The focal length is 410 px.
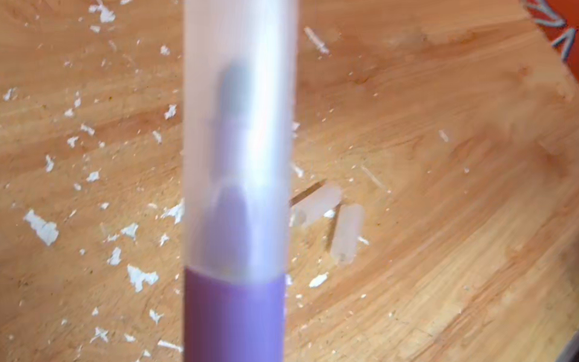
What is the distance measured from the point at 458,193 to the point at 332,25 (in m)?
0.171

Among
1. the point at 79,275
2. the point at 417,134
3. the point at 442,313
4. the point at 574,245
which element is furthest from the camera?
the point at 574,245

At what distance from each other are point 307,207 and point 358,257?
1.95 inches

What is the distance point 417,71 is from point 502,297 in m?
0.194

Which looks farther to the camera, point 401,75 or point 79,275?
point 401,75

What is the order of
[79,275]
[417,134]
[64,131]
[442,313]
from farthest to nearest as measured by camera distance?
[417,134] → [442,313] → [64,131] → [79,275]

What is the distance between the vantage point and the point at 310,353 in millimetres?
248

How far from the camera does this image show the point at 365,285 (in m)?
0.286

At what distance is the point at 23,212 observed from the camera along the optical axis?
0.187m

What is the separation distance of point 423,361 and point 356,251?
0.077 m

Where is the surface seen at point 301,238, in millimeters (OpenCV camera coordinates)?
(6, 34, 273)

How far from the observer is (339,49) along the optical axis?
363 mm

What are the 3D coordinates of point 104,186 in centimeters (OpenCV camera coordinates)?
(-10.4, 0.3, 21.4)

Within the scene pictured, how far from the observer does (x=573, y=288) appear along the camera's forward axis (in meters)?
0.403

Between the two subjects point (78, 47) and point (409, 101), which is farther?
point (409, 101)

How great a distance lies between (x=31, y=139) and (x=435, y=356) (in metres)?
0.284

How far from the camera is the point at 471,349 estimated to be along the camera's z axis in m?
0.315

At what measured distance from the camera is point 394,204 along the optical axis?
12.92 inches

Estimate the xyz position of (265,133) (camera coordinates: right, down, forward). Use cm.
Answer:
(-0.3, -0.6, 5.1)

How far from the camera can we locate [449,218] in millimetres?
354

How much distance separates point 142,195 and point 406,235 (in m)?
0.197

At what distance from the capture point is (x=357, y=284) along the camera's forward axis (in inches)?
11.14

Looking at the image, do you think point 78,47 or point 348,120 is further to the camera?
point 348,120
